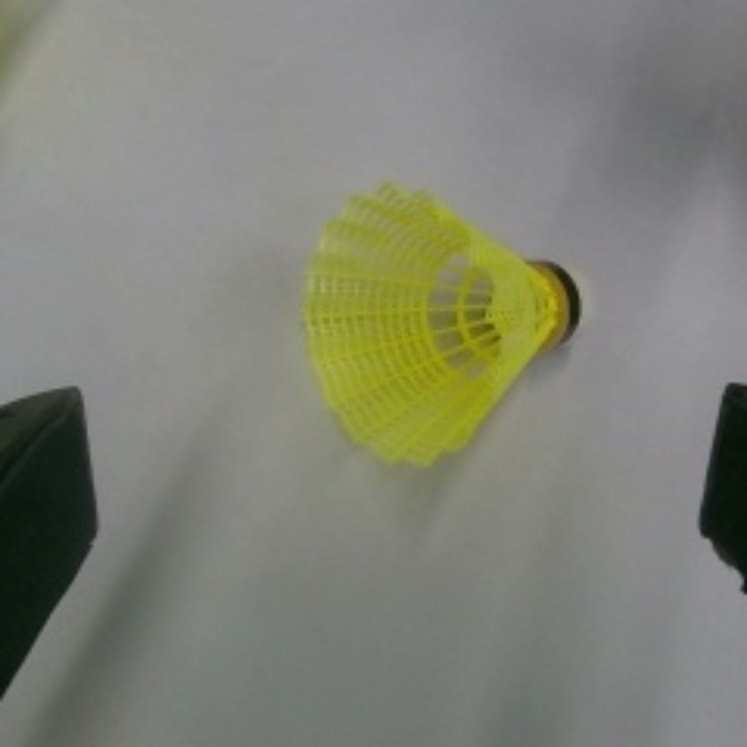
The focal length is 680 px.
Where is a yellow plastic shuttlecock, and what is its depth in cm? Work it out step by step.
Pixel: (434, 312)
Opposite edges: (308, 274), (508, 383)
Span in the image = √((508 - 308)² + (383 - 274)²) = 228 px
Real span ≈ 5.9 cm
Depth = focal length · real span / span in the image = 680 · 5.9 / 228 = 17.6 cm
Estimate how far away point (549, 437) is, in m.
0.197
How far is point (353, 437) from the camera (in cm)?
17.8
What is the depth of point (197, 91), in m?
0.205
